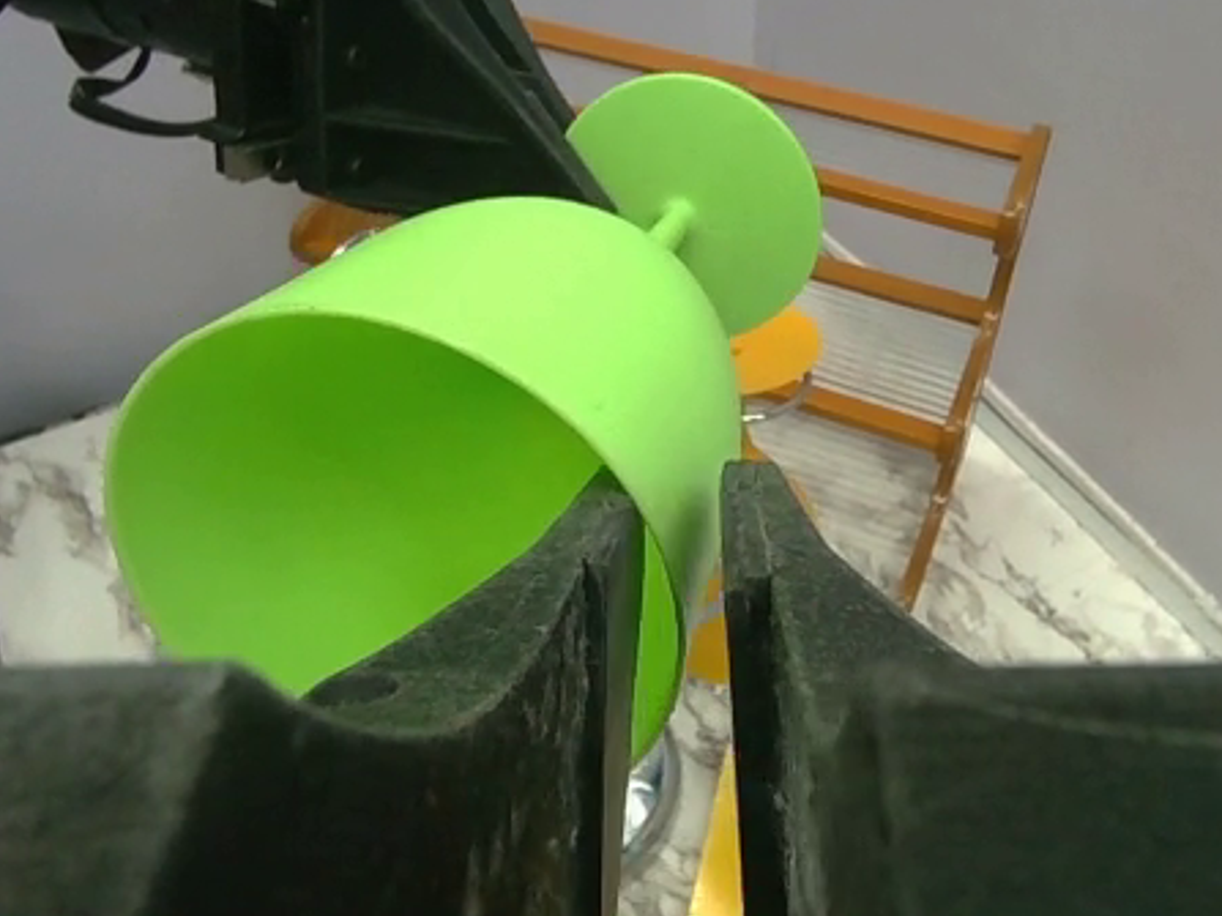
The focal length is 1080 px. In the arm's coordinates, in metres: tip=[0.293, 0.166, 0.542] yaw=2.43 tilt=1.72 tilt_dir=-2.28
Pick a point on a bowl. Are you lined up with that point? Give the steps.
Bowl: at (403, 449)
Going straight down, the gripper lands at: (685, 477)
Offset right in the picture ≈ -0.050 m
Offset up in the picture ≈ 0.032 m
Picture right, in the arm's axes = (cos(yaw), sin(yaw)) = (cos(2.43), sin(2.43)) = (-0.757, 0.653)
Picture up, in the arm's axes = (-sin(yaw), cos(yaw)) = (-0.653, -0.757)
Move = offset right × picture right + offset up × picture up = -0.050 × (-0.757, 0.653) + 0.032 × (-0.653, -0.757) = (0.017, -0.057) m
New position = tip + move = (0.293, 0.166) + (0.017, -0.057) = (0.310, 0.109) m
Distance to move = √(0.017² + (-0.057)²) = 0.059 m
Lined up (within 0.02 m)? 0.059 ≥ 0.02, so no
